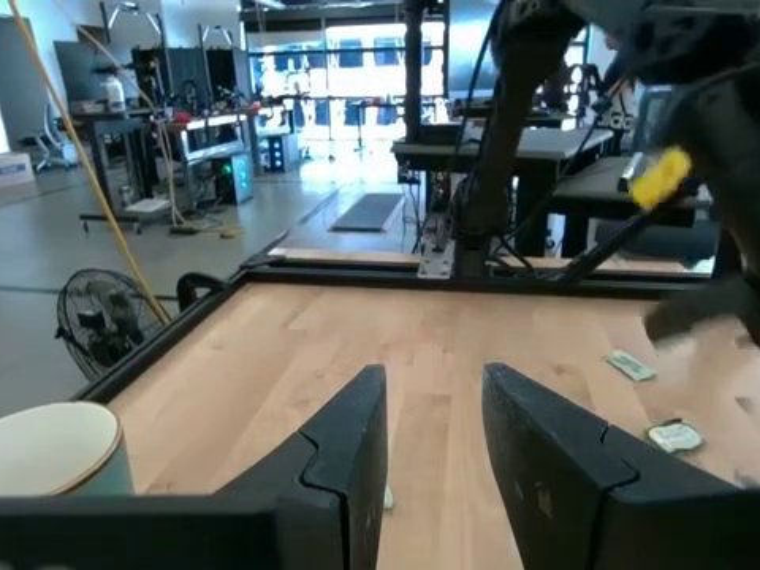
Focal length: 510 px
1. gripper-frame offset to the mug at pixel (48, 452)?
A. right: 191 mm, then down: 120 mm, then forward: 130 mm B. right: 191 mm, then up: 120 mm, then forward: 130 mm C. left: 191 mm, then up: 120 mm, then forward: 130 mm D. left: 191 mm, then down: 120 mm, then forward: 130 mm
D
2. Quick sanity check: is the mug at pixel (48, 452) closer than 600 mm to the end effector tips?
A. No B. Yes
B
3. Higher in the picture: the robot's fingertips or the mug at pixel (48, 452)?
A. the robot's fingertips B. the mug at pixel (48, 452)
A
